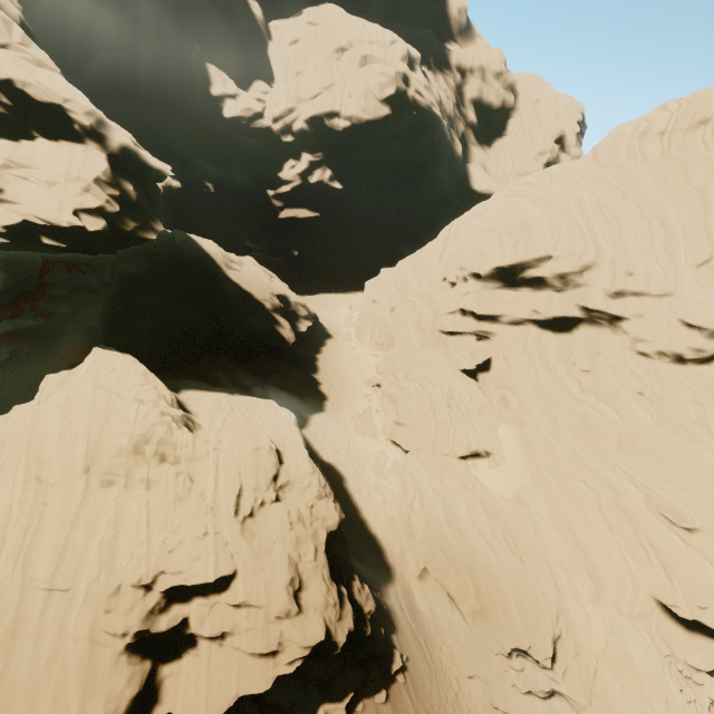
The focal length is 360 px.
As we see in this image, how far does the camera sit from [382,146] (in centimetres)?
6372

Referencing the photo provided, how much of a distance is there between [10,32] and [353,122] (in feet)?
152

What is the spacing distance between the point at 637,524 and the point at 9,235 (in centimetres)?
3977

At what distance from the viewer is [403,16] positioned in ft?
247

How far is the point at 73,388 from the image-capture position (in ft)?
52.6

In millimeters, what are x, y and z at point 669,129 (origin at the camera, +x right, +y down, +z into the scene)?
(29173, -21165, 33281)

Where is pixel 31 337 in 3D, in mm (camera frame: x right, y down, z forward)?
(-28751, -1726, 31562)

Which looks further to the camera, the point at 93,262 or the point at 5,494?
the point at 93,262

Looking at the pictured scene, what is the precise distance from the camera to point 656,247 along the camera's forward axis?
29719 mm

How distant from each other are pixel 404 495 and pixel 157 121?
58.7 m

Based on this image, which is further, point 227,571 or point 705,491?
point 705,491

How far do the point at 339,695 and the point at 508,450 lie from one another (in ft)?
64.4

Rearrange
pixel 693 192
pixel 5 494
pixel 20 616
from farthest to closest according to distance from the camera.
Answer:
pixel 693 192 > pixel 5 494 > pixel 20 616

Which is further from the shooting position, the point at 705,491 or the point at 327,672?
the point at 705,491

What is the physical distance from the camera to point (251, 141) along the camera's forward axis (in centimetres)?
6081

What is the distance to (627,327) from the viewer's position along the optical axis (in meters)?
29.5

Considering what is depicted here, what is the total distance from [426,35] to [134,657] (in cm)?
10285

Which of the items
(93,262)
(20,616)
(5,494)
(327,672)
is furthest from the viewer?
(93,262)

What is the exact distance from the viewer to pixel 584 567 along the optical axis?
2266 centimetres

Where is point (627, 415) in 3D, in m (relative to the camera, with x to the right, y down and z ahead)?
(20.98, 4.54, 27.69)

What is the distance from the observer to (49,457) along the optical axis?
14.3 metres

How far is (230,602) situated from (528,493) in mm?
20730

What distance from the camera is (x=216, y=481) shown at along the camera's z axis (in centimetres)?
1684
